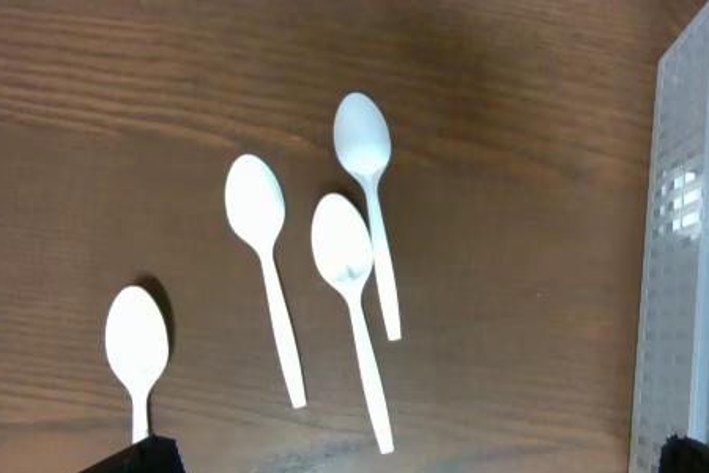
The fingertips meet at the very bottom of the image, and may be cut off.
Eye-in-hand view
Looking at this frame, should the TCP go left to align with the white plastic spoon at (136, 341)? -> Yes.
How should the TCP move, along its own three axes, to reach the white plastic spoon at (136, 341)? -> Left 17.6 cm, down 10.1 cm, forward 20.2 cm.
